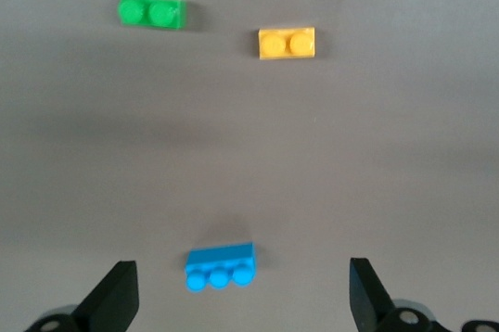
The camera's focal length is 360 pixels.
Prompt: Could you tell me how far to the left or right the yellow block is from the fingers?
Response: Right by 2.2 cm.

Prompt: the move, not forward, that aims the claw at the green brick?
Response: Left by 12.8 cm, up by 17.0 cm.

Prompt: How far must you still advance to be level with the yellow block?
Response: About 24.8 cm.

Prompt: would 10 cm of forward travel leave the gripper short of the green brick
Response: Yes.

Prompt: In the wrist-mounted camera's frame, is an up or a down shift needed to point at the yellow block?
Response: Up.

